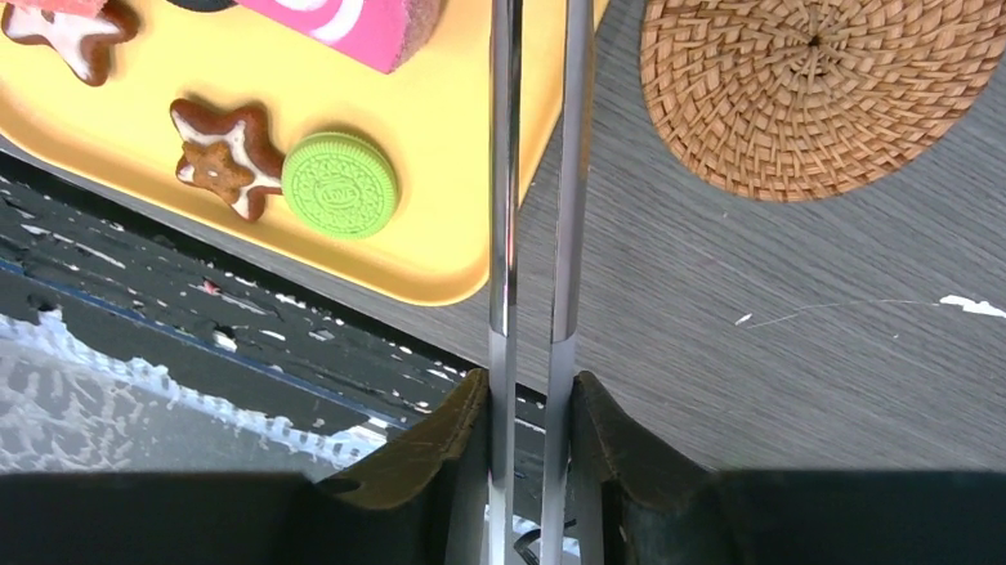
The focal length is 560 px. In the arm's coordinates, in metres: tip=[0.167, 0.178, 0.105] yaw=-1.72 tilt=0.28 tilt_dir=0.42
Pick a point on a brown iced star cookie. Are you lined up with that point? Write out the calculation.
Brown iced star cookie: at (233, 161)
Where the gripper would land: (567, 213)
Gap right in the image: about -0.130 m
Gap up in the image: about 0.022 m
Image right, in the arm's axes = (cos(yaw), sin(yaw)) = (cos(-1.72), sin(-1.72)) = (-0.149, -0.989)
Image up, in the arm's axes = (-sin(yaw), cos(yaw)) = (0.989, -0.149)
Move = gap right * image right + gap up * image up = -0.130 * (-0.149, -0.989) + 0.022 * (0.989, -0.149) = (0.041, 0.125) m
Goal = tip + move = (0.167, 0.178) + (0.041, 0.125) = (0.208, 0.303) m
Length of the move = sqrt(0.041^2 + 0.125^2) = 0.132 m
Lined up (within 0.02 m)? 0.132 >= 0.02, so no
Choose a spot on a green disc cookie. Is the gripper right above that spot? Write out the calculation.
Green disc cookie: at (339, 184)
Where the gripper would land: (567, 213)
Gap right in the image: about -0.089 m
Gap up in the image: about 0.014 m
Image right, in the arm's axes = (cos(yaw), sin(yaw)) = (cos(-1.72), sin(-1.72)) = (-0.149, -0.989)
Image up, in the arm's axes = (-sin(yaw), cos(yaw)) = (0.989, -0.149)
Move = gap right * image right + gap up * image up = -0.089 * (-0.149, -0.989) + 0.014 * (0.989, -0.149) = (0.027, 0.086) m
Goal = tip + move = (0.167, 0.178) + (0.027, 0.086) = (0.194, 0.264) m
Length of the move = sqrt(0.027^2 + 0.086^2) = 0.090 m
Lined up (within 0.02 m)? 0.090 >= 0.02, so no
